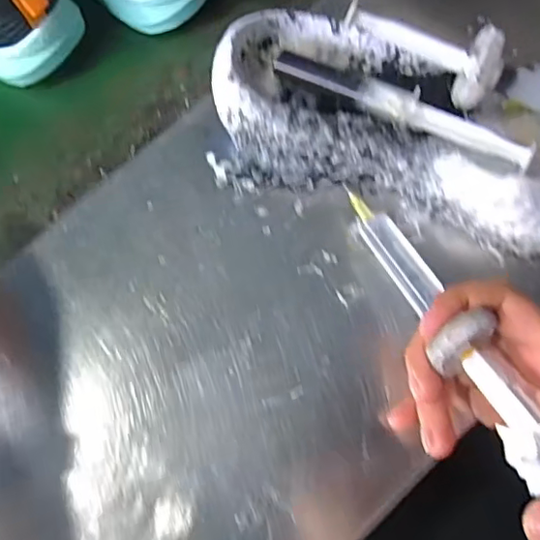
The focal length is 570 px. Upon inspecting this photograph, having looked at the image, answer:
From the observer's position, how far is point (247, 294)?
320mm

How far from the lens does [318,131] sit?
0.29 m

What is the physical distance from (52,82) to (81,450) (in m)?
0.25

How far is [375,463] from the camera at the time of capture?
0.974ft

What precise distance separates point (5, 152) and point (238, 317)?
203mm

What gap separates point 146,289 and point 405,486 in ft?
0.56

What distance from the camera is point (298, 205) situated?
12.96 inches

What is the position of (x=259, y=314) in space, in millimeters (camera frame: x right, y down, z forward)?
(-6, 24, 318)

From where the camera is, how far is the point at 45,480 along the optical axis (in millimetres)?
302

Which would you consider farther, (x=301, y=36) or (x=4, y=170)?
(x=4, y=170)

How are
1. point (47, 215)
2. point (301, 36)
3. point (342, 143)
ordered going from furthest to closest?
point (47, 215) > point (301, 36) > point (342, 143)

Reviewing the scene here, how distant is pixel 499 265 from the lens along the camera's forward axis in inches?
12.34

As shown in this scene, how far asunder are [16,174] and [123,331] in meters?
0.14

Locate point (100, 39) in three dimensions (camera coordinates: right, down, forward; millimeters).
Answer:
(-122, -165, 397)

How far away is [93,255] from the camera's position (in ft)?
1.09

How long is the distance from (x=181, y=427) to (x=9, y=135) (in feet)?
0.76

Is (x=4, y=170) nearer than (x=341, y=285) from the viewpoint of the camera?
No

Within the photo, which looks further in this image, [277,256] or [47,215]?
[47,215]

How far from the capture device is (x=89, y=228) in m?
0.34

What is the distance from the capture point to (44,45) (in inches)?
14.38

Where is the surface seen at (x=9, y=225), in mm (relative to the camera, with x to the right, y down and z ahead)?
(-169, -29, 367)

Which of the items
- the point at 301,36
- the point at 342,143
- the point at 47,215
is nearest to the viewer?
the point at 342,143

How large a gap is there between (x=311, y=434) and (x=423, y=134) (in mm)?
165
